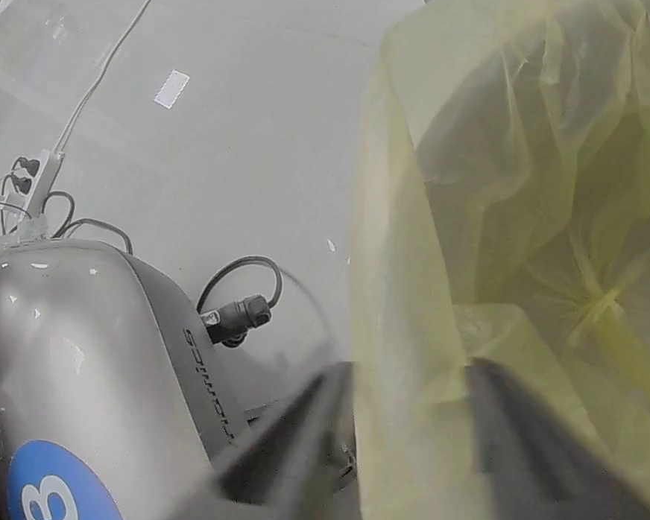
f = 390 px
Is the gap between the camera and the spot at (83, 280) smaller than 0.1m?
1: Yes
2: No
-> 2
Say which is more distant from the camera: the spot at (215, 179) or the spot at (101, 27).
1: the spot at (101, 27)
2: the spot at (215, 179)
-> 1
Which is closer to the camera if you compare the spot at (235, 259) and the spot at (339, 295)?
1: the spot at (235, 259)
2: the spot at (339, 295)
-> 2
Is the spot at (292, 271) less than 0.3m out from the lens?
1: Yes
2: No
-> 2
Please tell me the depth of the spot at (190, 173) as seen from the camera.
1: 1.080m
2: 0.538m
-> 2
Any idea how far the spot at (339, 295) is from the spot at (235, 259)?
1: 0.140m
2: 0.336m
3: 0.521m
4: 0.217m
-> 1
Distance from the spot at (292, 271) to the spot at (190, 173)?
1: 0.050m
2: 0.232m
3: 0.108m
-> 2
